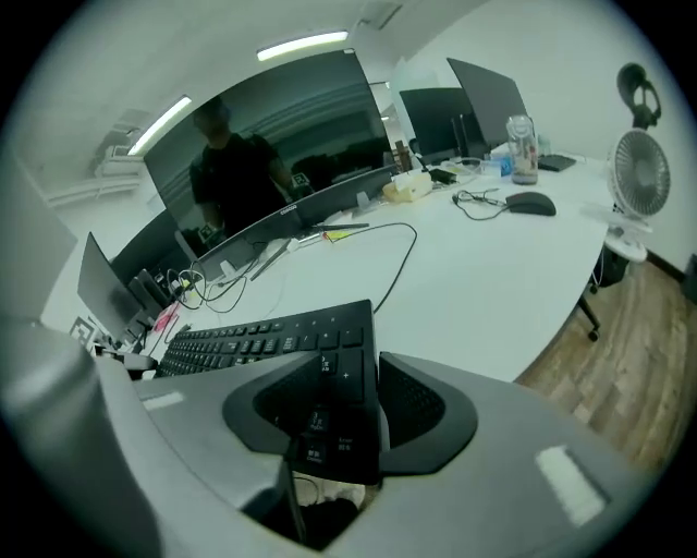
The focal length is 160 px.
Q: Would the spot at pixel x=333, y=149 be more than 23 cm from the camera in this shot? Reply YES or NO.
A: YES
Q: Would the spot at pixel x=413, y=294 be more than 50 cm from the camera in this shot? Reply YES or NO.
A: NO
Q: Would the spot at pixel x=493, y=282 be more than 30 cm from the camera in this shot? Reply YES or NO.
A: NO
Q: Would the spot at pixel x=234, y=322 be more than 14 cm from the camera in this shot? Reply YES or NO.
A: YES
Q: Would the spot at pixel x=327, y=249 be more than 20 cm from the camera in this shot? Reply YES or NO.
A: YES
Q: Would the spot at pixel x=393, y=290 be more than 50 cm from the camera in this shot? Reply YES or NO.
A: NO
